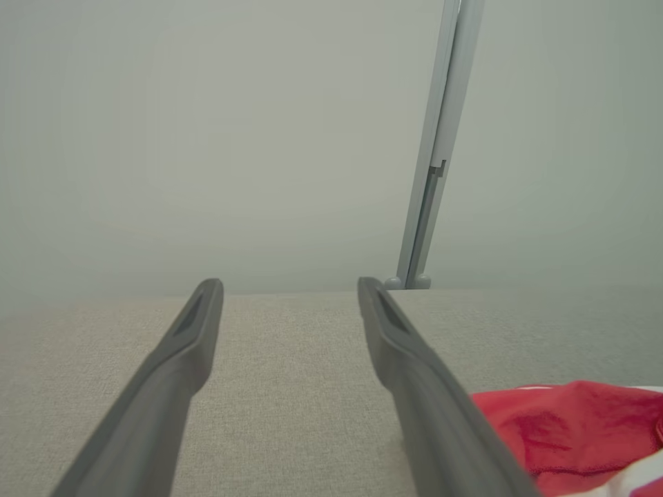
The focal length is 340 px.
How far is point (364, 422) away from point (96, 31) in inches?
27.02

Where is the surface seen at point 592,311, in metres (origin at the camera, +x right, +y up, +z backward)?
(0.349, -0.085, -0.476)

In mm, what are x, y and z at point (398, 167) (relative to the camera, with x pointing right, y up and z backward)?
(135, 167, -718)

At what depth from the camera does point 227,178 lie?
0.651 meters

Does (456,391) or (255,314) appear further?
(255,314)

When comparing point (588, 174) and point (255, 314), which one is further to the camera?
point (588, 174)

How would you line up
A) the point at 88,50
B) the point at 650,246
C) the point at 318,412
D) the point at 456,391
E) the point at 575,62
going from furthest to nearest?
the point at 650,246, the point at 575,62, the point at 88,50, the point at 318,412, the point at 456,391

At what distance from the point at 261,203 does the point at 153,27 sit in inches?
13.61

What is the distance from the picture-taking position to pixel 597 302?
1.663 ft

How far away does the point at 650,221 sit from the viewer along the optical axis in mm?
911

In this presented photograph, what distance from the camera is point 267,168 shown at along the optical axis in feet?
2.171

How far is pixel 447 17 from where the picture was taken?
24.76 inches

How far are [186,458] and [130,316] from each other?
22.9cm

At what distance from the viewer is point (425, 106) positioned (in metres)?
0.681

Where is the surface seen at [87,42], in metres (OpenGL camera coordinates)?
(-0.398, 0.340, -0.516)

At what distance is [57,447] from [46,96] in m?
0.587

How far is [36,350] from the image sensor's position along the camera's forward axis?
31.6cm

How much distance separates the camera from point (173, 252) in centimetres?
68.5

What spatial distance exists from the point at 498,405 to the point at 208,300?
22.8 centimetres

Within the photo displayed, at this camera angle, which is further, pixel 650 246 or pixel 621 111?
pixel 650 246

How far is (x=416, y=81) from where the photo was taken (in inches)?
25.92

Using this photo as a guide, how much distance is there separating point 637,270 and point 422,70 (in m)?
0.839

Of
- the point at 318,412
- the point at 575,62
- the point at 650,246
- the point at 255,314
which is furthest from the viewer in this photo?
the point at 650,246
